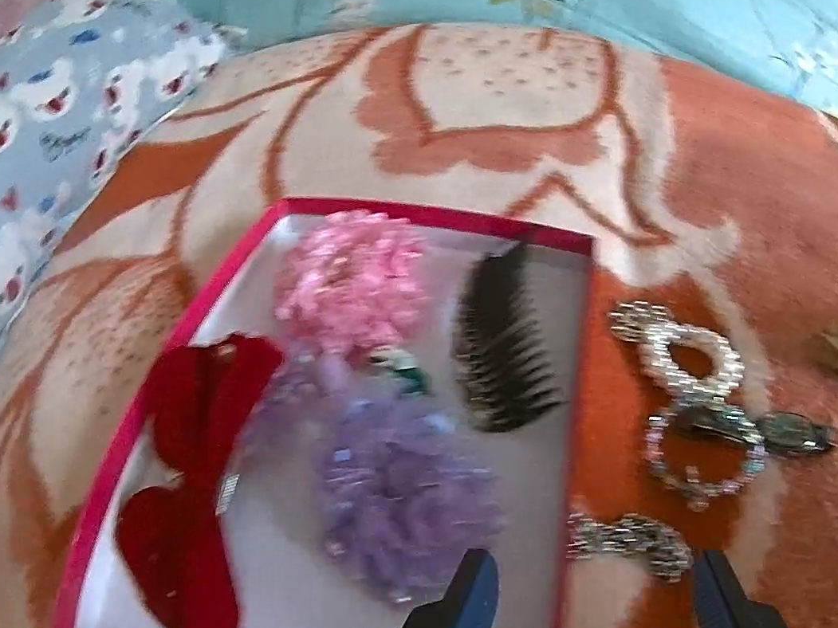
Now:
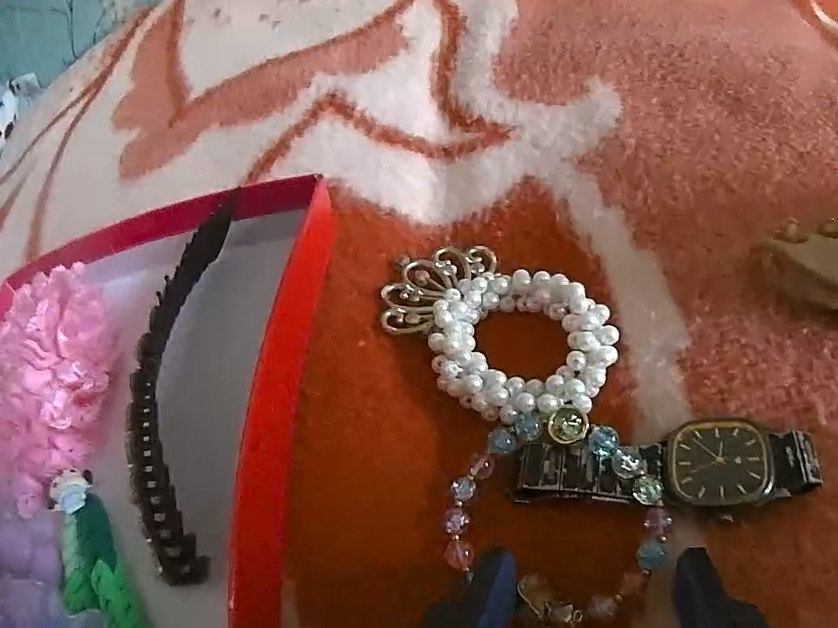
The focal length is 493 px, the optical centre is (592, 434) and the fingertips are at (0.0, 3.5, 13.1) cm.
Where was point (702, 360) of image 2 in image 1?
[779, 388]
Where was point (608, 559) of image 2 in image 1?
[729, 467]
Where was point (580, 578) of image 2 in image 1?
[715, 474]
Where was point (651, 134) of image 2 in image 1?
[757, 260]
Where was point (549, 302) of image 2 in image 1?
[704, 343]
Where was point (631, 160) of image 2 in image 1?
[745, 275]
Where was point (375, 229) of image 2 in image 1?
[599, 277]
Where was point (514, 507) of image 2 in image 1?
[683, 437]
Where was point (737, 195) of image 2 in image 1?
[803, 308]
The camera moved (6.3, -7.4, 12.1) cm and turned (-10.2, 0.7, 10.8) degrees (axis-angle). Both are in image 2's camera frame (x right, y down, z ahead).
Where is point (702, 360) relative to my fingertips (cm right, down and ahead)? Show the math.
Same point in image 1: (779, 388)
Lens distortion: small
With the camera's turn undone = (779, 388) rotated by (10.2, -0.7, -10.8) degrees = (759, 262)
Shift in y = 262 − 360 = -98 px
Pixels from centre = 262 − 434 = -172 px
Depth = (focal length × move down − pixels from centre × move ahead) / shift = (493 × (-7.4) − (-172) × 12.1) / (-98) = (-3648.2 − (-2081.2)) / (-98) = -1567 / (-98) = 16.0 cm
Right of the camera = (x − centre x) × depth / focal length = (702 − 592) × 16.0 / 493 = 3.6 cm
Down from the camera = (y − centre y) × depth / focal length = (360 − 434) × 16.0 / 493 = -2.4 cm
From the fingertips = (right, down, depth) − fingertips = (3.6, -2.4, 16.0) − (0.0, 3.5, 13.1) = (3.6, -5.9, 2.9) cm
Between the fingers? no
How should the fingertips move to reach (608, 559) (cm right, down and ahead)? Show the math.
Same point in image 1: (729, 467)
Lens distortion: small
With the camera's turn undone = (729, 467) rotated by (10.2, -0.7, -10.8) degrees = (719, 354)
Shift in y = 354 − 559 = -205 px
Pixels from centre = 354 − 434 = -80 px
Depth = (focal length × move down − pixels from centre × move ahead) / shift = (493 × (-7.4) − (-80) × 12.1) / (-205) = (-3648.2 − (-968)) / (-205) = -2680.2 / (-205) = 13.1 cm
Right of the camera = (x − centre x) × depth / focal length = (608 − 592) × 13.1 / 493 = 0.4 cm
Down from the camera = (y − centre y) × depth / focal length = (559 − 434) × 13.1 / 493 = 3.3 cm
From the fingertips = (right, down, depth) − fingertips = (0.4, 3.3, 13.1) − (0.0, 3.5, 13.1) = (0.4, -0.2, 0.0) cm
Between the fingers? yes
